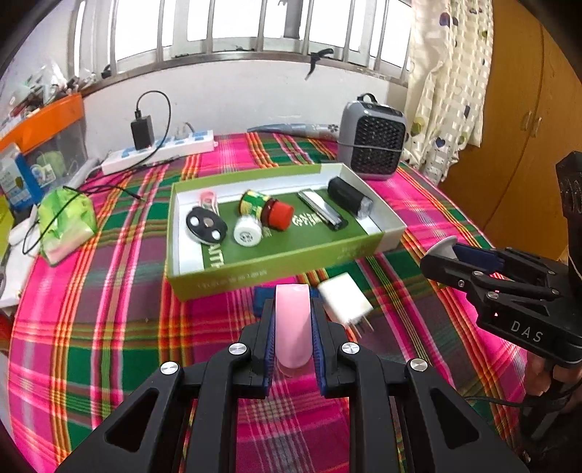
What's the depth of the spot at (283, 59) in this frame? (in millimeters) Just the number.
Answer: 473
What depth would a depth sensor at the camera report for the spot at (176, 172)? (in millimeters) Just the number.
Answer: 332
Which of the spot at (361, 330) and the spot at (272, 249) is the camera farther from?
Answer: spot at (272, 249)
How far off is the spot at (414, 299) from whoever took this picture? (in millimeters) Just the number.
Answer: 196
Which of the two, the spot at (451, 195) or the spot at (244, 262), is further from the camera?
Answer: spot at (451, 195)
